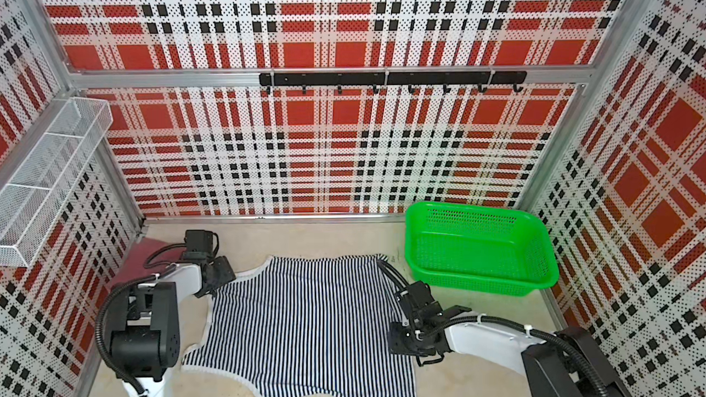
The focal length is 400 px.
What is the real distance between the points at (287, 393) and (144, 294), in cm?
41.0
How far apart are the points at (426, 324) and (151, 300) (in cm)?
46.4
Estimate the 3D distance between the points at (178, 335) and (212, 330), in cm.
37.2
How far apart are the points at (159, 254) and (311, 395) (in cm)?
47.6
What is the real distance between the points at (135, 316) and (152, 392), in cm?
11.9
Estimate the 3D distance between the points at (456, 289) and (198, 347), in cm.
67.8
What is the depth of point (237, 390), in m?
0.910
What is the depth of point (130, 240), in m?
1.253
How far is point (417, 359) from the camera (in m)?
0.823
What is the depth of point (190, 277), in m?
0.744
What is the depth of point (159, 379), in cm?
58.7
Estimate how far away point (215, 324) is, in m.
1.003
